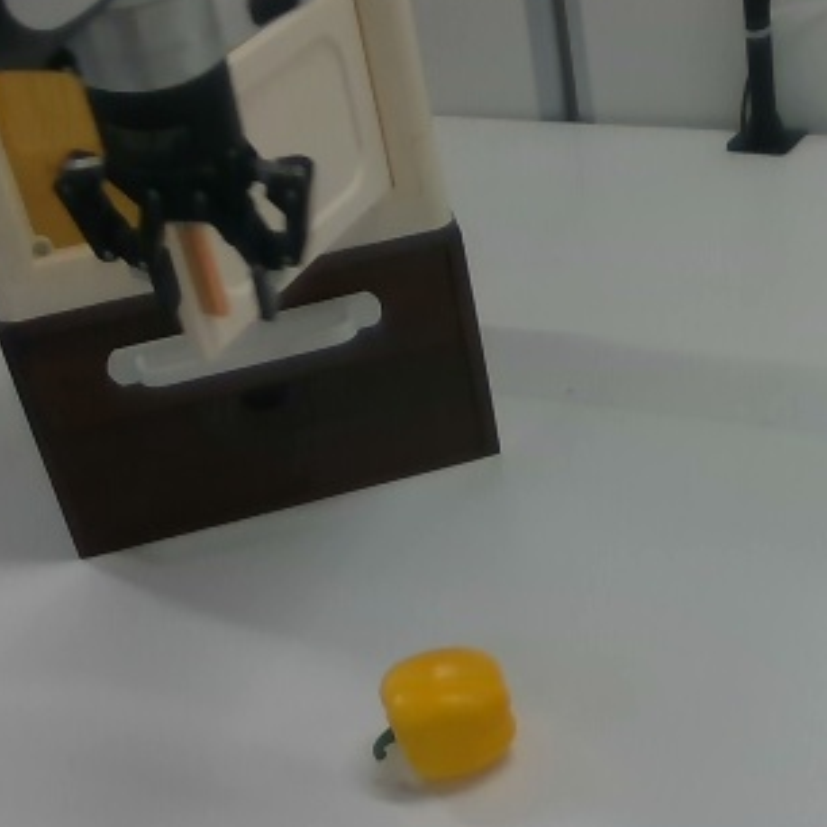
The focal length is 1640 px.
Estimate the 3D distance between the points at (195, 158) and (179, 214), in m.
0.063
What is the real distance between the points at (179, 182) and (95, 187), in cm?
5.2
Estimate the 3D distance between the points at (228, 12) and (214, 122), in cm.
6.0
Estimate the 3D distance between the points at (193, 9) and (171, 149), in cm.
7.9
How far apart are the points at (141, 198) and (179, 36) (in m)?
0.129
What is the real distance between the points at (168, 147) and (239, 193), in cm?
5.9
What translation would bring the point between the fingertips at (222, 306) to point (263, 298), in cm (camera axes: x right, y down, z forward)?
2.8, -0.2, -2.3
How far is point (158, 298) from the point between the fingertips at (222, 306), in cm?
3.8
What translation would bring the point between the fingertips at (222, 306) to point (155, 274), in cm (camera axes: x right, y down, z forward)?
-3.2, -1.5, -3.1
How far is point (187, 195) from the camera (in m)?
0.895
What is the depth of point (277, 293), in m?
0.950
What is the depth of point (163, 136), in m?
0.836
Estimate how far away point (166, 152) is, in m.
0.843
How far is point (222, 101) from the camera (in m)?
0.846
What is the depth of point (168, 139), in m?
0.837
